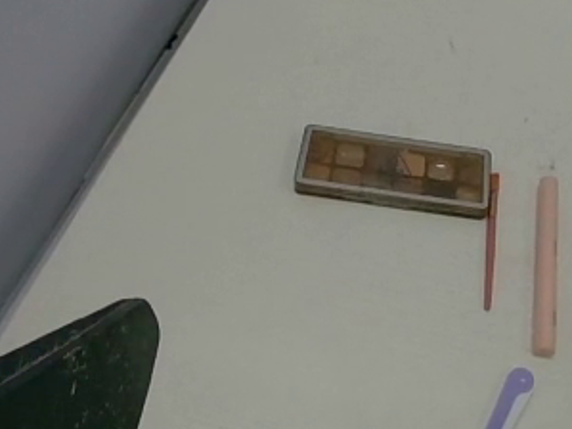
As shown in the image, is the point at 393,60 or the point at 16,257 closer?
the point at 16,257

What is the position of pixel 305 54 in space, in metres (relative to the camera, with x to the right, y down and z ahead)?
(0.016, -0.120, 0.569)

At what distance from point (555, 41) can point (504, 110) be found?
0.303 ft

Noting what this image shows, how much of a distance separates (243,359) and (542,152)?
0.25 m

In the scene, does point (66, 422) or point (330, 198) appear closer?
point (66, 422)

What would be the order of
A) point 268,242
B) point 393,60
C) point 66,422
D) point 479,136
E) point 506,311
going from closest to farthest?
1. point 66,422
2. point 506,311
3. point 268,242
4. point 479,136
5. point 393,60

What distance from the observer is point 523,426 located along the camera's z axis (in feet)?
1.33

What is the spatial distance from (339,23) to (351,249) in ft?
0.68

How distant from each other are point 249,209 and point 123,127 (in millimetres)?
116

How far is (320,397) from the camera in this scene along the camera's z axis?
1.378ft

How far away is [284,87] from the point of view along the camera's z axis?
552 millimetres

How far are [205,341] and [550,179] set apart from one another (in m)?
0.25

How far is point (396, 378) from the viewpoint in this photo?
1.393 ft

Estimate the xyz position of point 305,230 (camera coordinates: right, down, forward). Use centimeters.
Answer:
(1.4, 1.0, 48.3)

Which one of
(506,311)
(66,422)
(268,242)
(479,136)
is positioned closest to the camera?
(66,422)

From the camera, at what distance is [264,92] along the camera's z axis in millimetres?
548

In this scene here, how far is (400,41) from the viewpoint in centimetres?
57.7

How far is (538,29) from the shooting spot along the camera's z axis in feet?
1.92

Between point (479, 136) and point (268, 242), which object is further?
point (479, 136)

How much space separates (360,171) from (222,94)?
0.394ft

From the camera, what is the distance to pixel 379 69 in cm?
56.0

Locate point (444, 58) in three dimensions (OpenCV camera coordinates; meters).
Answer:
(0.122, -0.120, 0.566)

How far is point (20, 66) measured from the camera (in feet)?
1.49
